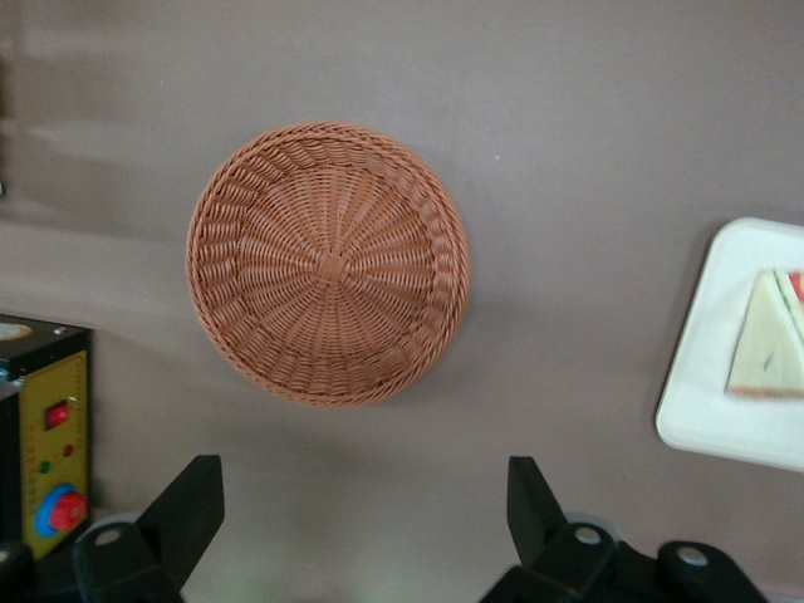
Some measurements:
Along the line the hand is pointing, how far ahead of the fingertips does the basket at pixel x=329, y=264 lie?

38.5 centimeters forward.

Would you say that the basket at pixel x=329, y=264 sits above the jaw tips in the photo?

Yes.

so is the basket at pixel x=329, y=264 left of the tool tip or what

Yes

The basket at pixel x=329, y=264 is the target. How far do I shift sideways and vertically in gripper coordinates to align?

6.9 centimeters left / 3.7 centimeters up.

